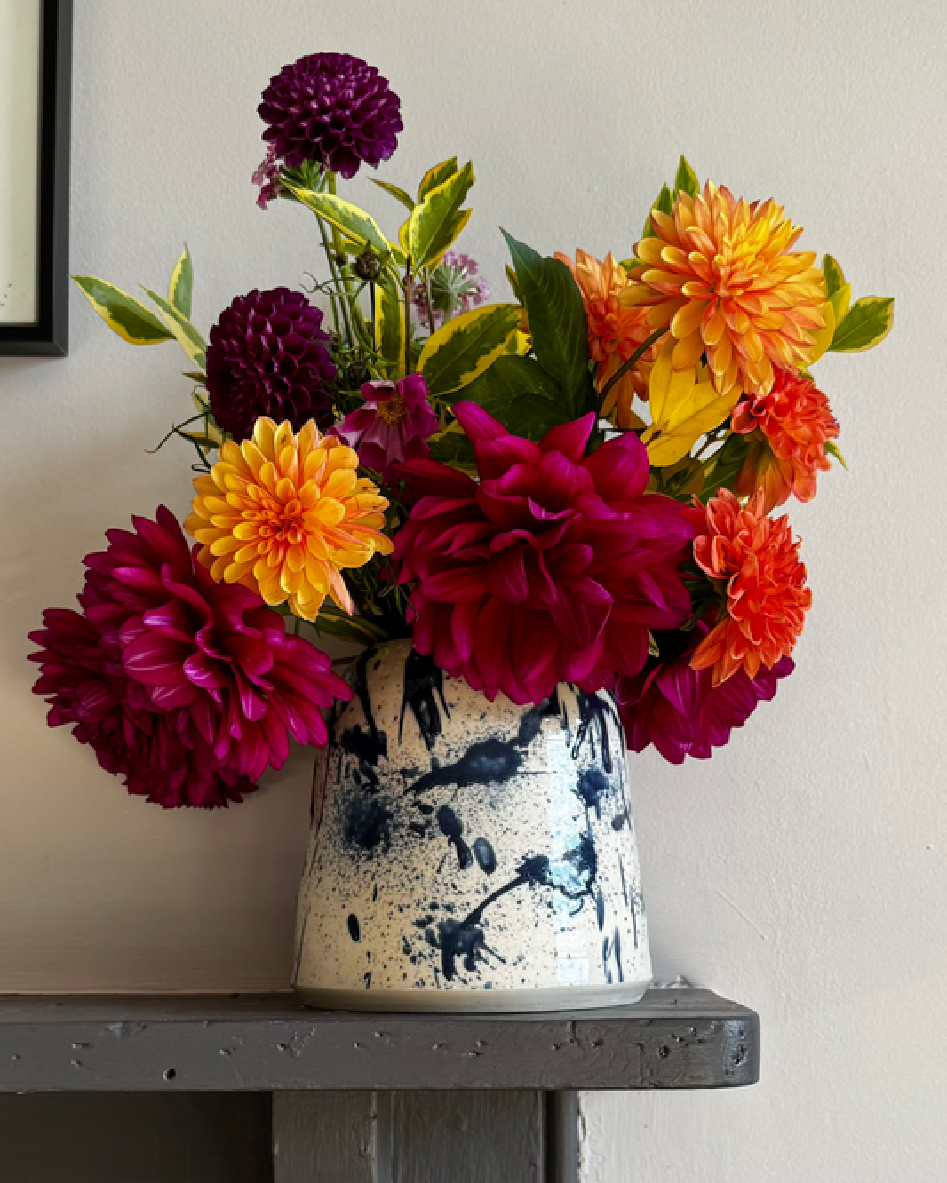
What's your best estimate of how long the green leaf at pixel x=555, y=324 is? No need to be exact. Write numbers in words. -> Nine centimetres.
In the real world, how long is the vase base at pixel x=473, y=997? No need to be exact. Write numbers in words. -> Fifteen centimetres.
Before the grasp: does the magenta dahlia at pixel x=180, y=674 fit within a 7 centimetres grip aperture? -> No.
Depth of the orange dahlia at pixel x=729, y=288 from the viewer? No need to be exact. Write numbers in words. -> Seventy-one centimetres.
